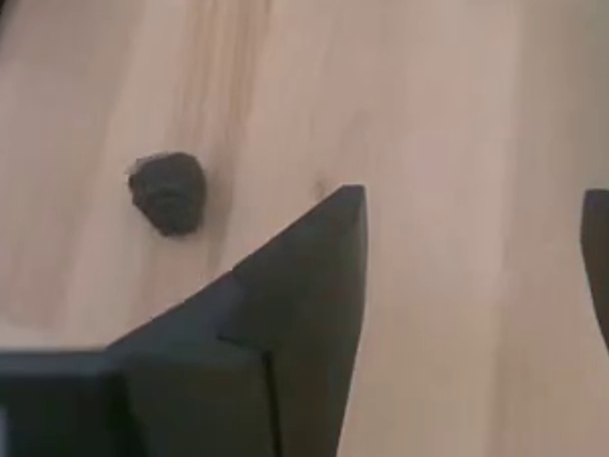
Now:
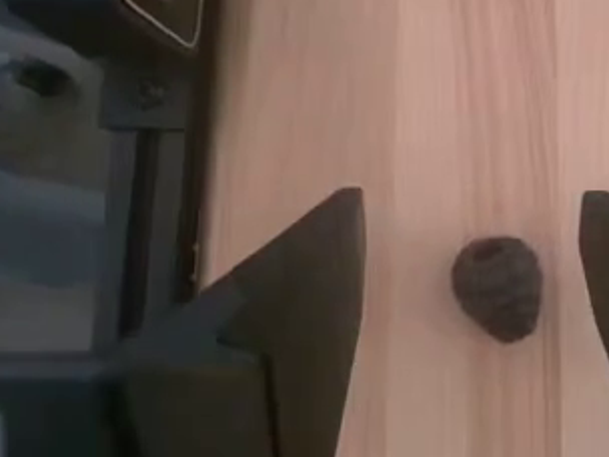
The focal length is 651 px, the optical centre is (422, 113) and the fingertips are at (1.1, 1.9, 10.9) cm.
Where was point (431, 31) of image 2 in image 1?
[172, 2]
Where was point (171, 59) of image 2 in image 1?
out of view
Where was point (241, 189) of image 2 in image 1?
out of view
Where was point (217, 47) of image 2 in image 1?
[4, 2]
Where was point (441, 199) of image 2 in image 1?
[151, 125]
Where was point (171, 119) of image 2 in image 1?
out of view
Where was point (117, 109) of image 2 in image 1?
out of view
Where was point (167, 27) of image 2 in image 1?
out of view
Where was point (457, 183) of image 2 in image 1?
[167, 114]
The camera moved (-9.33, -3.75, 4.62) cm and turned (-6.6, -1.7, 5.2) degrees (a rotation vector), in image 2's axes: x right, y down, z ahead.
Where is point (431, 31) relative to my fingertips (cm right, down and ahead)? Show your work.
In image 1: (172, 2)
Lens distortion: small
Corrected for the turn = (172, 2) rotated by (6.6, 1.7, -5.2) degrees = (176, -52)
Disparity in x = 176 - 431 = -255 px
Pixels from centre = 176 - 422 = -246 px
Depth = (focal length · move right - pixels from centre · move ahead) / disparity = (651 · (-9.33) - (-246) · 4.62) / (-255) = (-6073.83 - (-1136.52)) / (-255) = -4937.31 / (-255) = 19.4 cm
Right of the camera = (x - centre x) · depth / focal length = (431 - 422) · 19.4 / 651 = 0.3 cm
Down from the camera = (y - centre y) · depth / focal length = (31 - 113) · 19.4 / 651 = -2.4 cm
Offset = (right, down, depth) - fingertips = (0.3, -2.4, 19.4) - (1.1, 1.9, 10.9) = (-0.8, -4.3, 8.5) cm
Between the fingers? no
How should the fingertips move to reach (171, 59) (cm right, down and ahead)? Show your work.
In image 1: out of view, so can't triangulate
Depth ≈ 16.3 cm
Right of the camera = (x - centre x) · depth / focal length = (171 - 422) · 16.3 / 651 = -6.3 cm
Down from the camera = (y - centre y) · depth / focal length = (59 - 113) · 16.3 / 651 = -1.4 cm
Offset = (right, down, depth) - fingertips = (-6.3, -1.4, 16.3) - (1.1, 1.9, 10.9) = (-7.4, -3.3, 5.4) cm
Between the fingers? no
